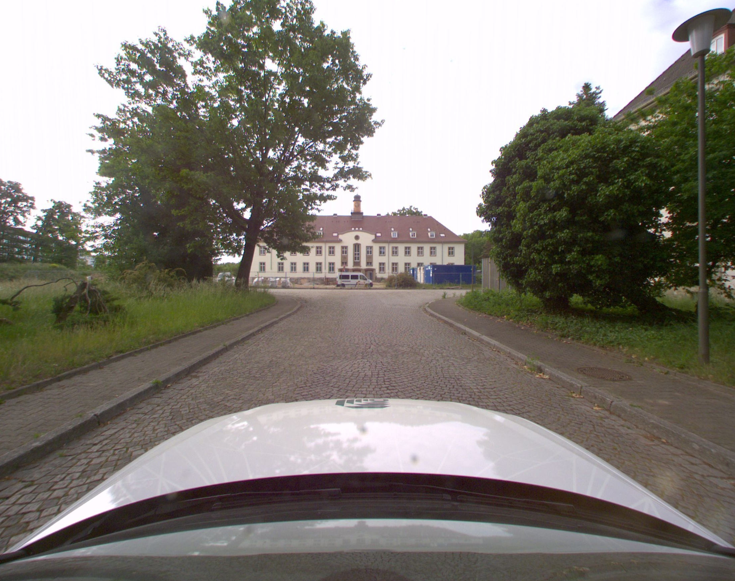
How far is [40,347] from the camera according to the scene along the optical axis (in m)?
5.43

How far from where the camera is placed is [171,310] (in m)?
9.49

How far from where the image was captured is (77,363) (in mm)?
5010

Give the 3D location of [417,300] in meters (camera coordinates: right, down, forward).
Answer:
(3.28, 0.63, 21.39)

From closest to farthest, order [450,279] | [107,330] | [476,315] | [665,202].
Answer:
[107,330] → [665,202] → [476,315] → [450,279]

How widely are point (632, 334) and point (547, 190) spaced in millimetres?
3849

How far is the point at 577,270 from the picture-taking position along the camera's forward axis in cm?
821

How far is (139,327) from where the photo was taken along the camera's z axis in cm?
747

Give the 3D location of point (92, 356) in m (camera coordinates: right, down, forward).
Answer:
(-4.65, 1.09, 5.39)

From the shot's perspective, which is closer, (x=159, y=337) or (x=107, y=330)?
(x=107, y=330)

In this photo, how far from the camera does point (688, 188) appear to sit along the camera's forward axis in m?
6.51

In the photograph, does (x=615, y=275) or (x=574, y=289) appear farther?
(x=574, y=289)

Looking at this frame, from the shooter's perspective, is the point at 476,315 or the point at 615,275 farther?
the point at 476,315

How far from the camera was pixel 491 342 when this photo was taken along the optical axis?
25.9 feet

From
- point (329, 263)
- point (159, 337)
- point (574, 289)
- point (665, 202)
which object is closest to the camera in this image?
point (159, 337)

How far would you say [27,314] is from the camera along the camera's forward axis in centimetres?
908

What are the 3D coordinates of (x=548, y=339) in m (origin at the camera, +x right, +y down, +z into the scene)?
(4.31, 1.14, 7.93)

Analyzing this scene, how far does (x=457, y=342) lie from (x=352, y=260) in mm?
67999

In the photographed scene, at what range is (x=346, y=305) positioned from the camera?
1712 centimetres

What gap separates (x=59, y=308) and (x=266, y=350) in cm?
851

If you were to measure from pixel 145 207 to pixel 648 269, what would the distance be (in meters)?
29.2

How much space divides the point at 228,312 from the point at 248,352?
501cm

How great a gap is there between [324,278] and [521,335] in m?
68.1
